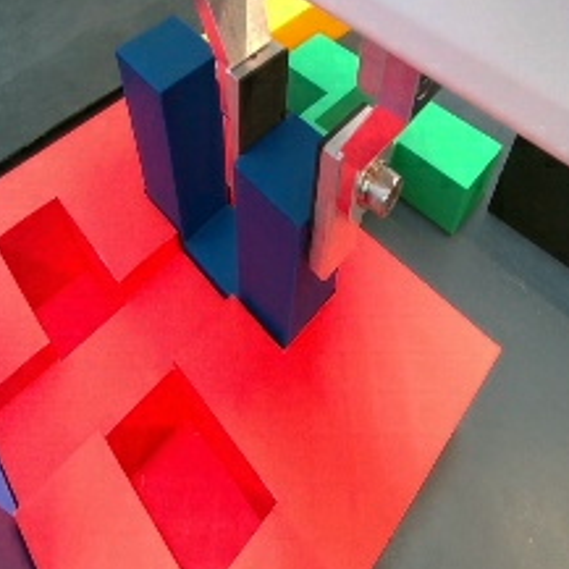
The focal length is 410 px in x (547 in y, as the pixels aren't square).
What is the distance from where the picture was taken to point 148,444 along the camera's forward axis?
7.25 inches

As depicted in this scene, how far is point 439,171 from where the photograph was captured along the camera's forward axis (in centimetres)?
25.8

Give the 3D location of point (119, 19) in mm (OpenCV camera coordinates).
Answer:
(-140, -169, 343)

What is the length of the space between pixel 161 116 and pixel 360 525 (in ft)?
0.445

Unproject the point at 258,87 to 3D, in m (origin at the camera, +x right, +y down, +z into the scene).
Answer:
(-0.009, -0.048, 0.133)

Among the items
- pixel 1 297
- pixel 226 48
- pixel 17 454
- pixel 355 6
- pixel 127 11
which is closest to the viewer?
pixel 355 6

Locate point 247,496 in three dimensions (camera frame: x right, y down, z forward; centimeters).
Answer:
(-1.6, 6.8, 17.4)

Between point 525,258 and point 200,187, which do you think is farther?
point 525,258

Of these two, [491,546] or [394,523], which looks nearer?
[394,523]

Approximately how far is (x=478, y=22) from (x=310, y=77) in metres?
0.260

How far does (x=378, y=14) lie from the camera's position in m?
0.074

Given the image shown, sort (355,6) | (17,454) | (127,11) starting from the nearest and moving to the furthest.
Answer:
(355,6) < (17,454) < (127,11)

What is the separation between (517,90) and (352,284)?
122 mm

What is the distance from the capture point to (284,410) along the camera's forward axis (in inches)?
6.10

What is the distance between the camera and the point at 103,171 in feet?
0.719

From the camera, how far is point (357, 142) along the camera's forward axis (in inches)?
4.46

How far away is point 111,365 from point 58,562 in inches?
2.44

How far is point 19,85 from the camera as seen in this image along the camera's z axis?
11.88 inches

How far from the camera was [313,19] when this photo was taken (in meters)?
0.359

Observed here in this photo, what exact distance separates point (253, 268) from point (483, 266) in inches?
6.63

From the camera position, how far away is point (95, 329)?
221 millimetres

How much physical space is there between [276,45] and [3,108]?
0.264 meters
